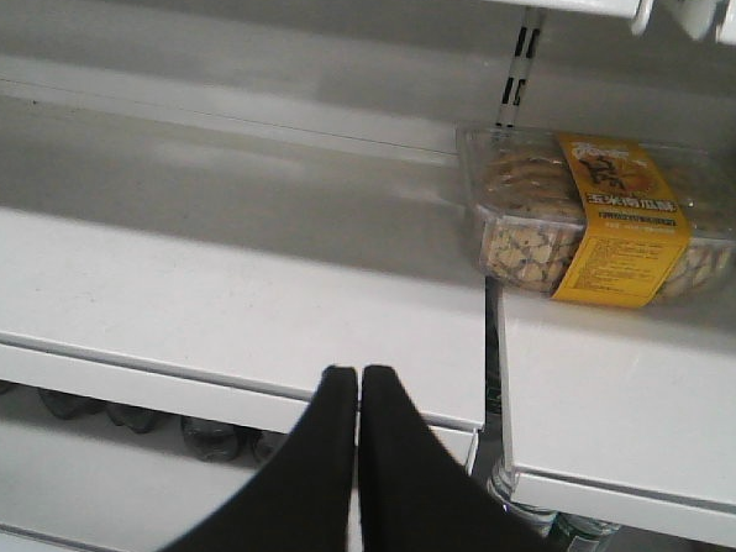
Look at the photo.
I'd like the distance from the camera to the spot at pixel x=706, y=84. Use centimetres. Approximately 59.0 cm.
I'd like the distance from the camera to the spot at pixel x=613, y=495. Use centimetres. Approximately 38.0 cm.
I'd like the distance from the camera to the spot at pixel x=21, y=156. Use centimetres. Approximately 62.1 cm.
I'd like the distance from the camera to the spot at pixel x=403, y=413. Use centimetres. Approximately 9.7 cm.
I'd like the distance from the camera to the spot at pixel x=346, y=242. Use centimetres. Approximately 55.0 cm.
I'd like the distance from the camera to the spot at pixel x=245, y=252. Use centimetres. Approximately 52.7 cm.
